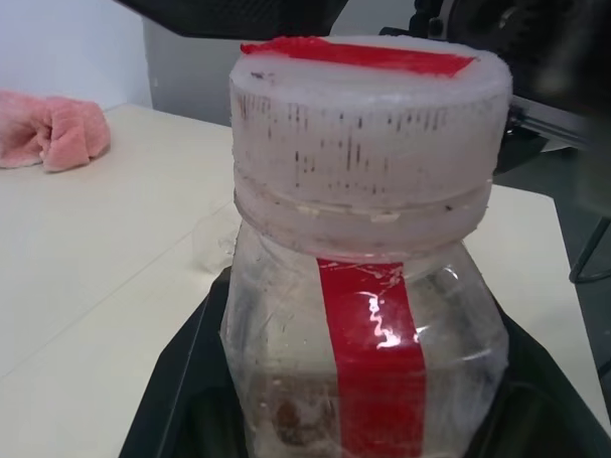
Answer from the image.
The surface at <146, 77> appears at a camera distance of 84.8cm.
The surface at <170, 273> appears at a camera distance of 37.6cm.
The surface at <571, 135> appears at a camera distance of 8.4cm.
